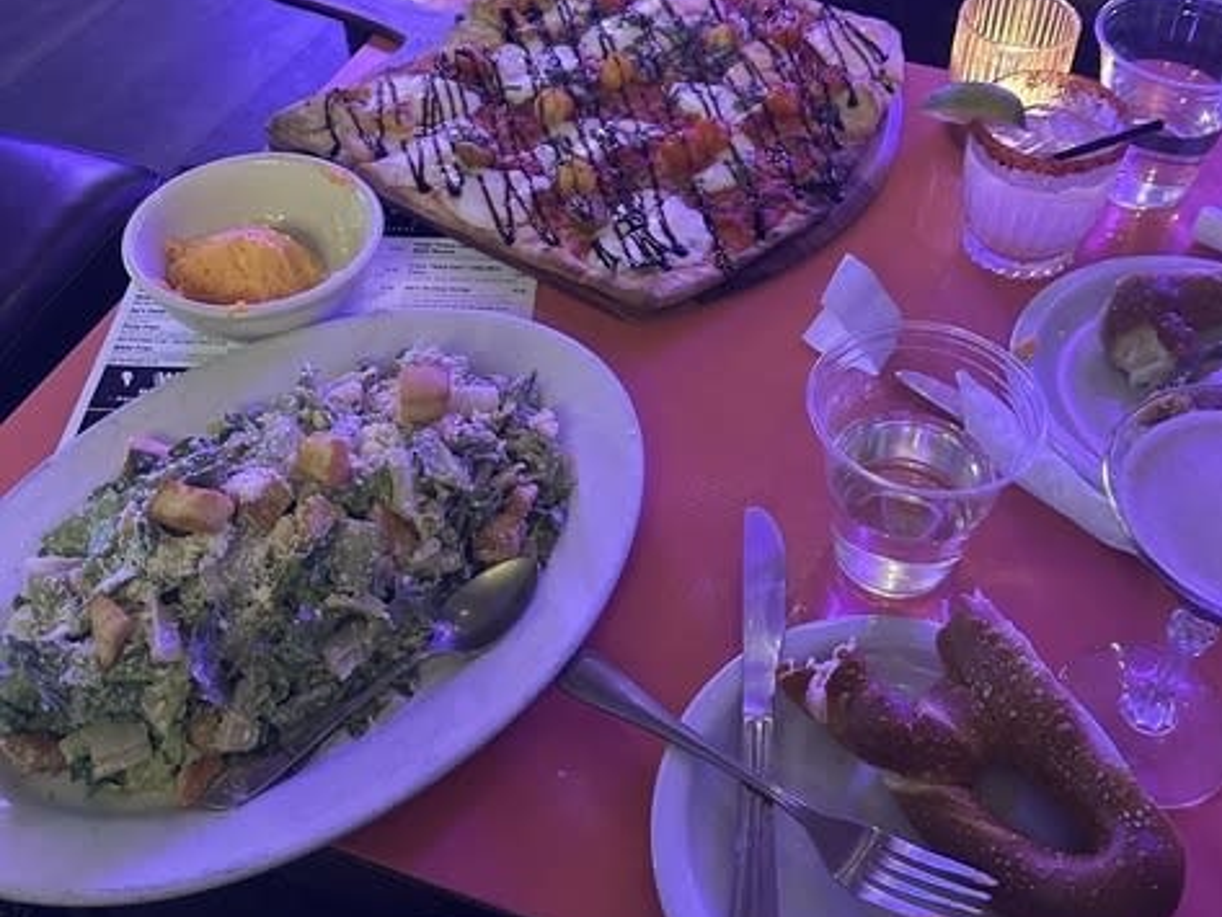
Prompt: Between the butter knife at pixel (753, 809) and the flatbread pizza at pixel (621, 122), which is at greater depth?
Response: the flatbread pizza

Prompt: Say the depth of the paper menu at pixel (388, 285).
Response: approx. 92.7 cm

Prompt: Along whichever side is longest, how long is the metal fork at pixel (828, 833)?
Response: approx. 17.0 cm

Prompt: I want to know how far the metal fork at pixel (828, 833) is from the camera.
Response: approx. 67.3 cm

